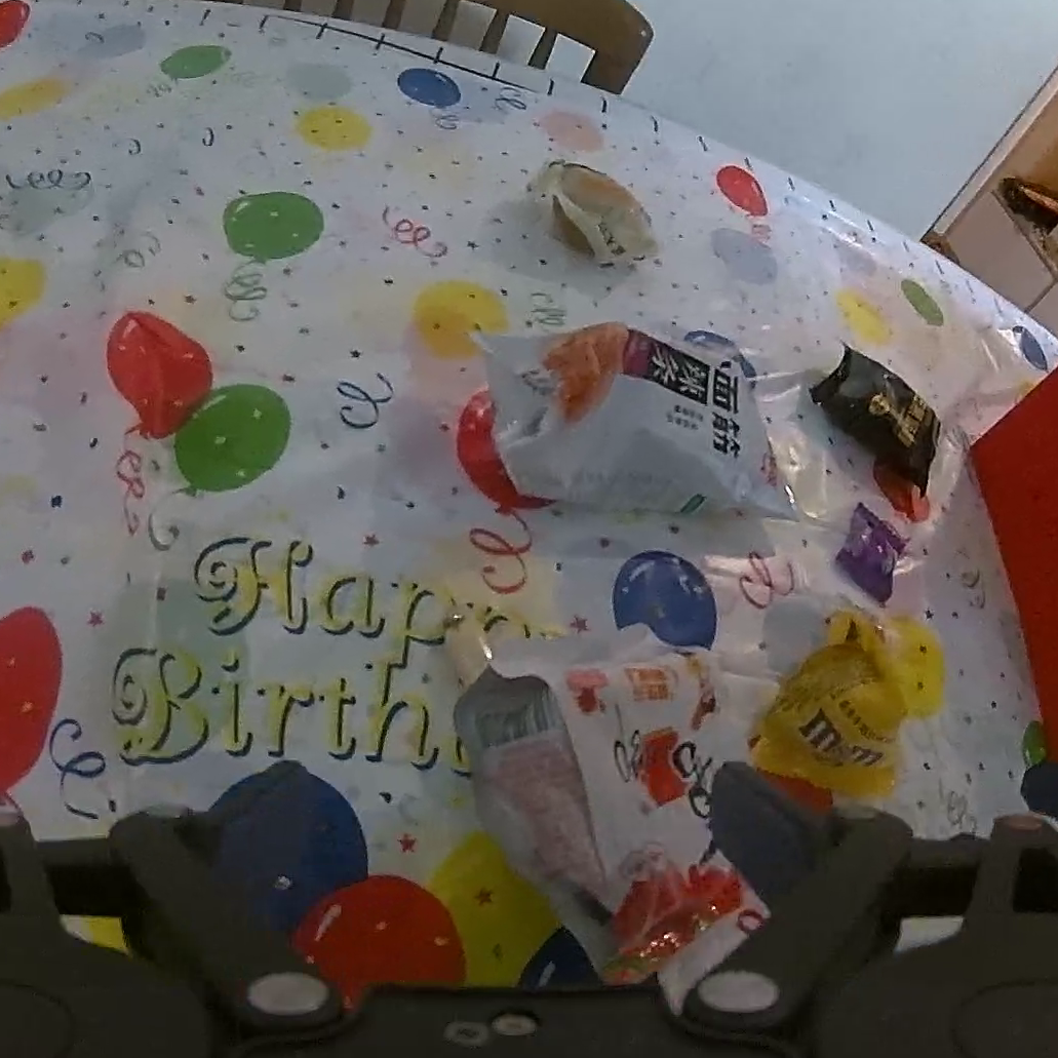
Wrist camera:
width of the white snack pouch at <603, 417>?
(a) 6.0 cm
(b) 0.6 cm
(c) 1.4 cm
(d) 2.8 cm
a
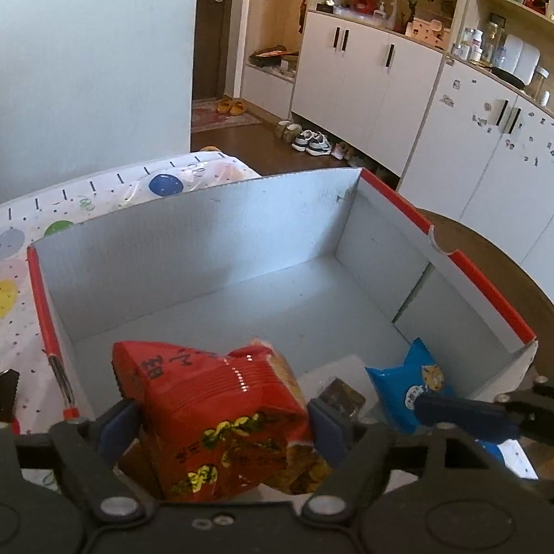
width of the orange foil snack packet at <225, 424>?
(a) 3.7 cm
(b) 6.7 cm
b
